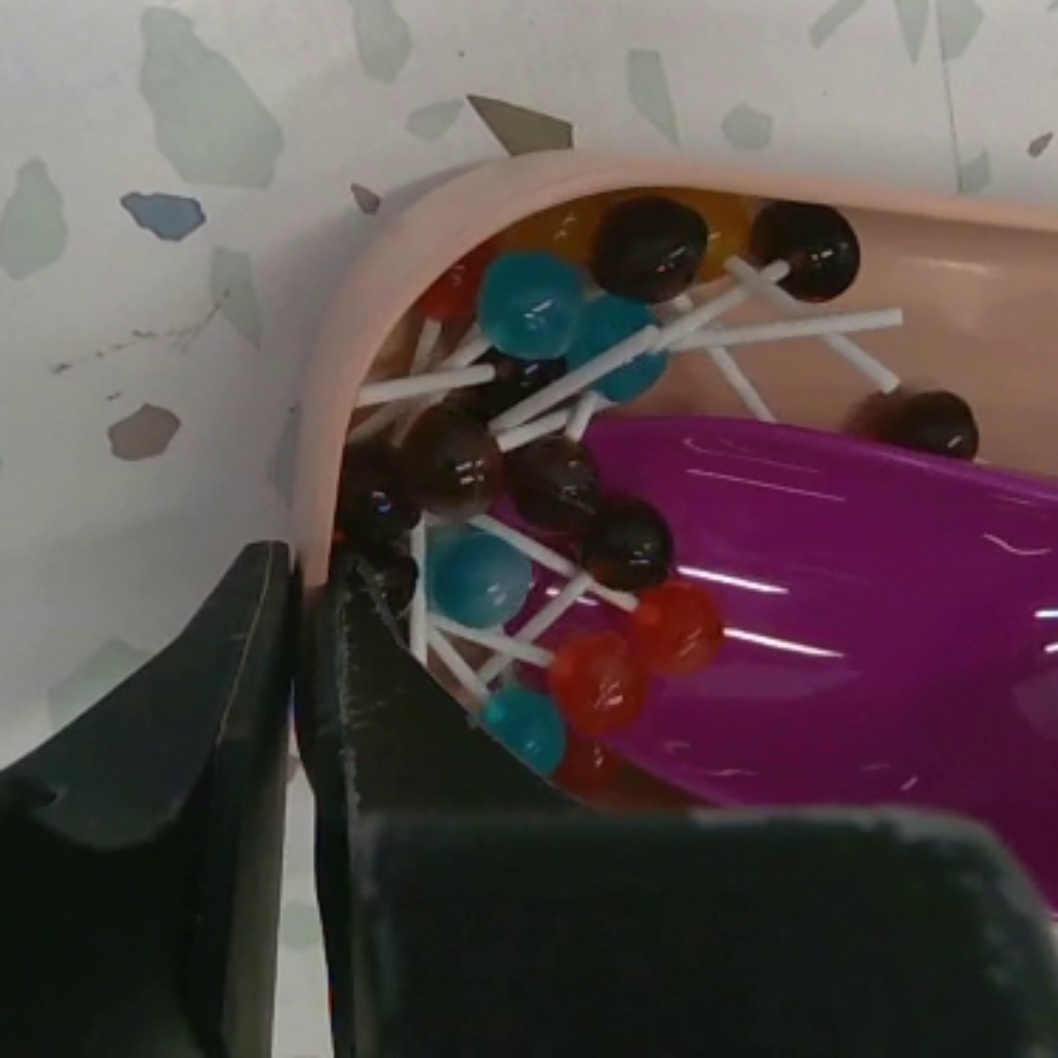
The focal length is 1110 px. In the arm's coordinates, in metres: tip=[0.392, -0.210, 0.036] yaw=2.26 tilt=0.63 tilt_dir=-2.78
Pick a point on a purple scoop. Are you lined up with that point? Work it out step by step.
Purple scoop: at (1008, 649)
Spot straight below the gripper: (281, 513)
Error right in the picture ≈ 0.101 m
Error up in the picture ≈ -0.016 m
Picture right, in the arm's axes = (cos(yaw), sin(yaw)) = (cos(2.26), sin(2.26)) = (-0.636, 0.772)
Picture up, in the arm's axes = (-sin(yaw), cos(yaw)) = (-0.772, -0.636)
Move = error right × picture right + error up × picture up = 0.101 × (-0.636, 0.772) + (-0.016) × (-0.772, -0.636) = (-0.052, 0.088) m
New position = tip + move = (0.392, -0.210) + (-0.052, 0.088) = (0.340, -0.122) m
Length of the move = √((-0.052)² + 0.088²) = 0.102 m
Lined up (within 0.02 m)? 0.102 ≥ 0.02, so no
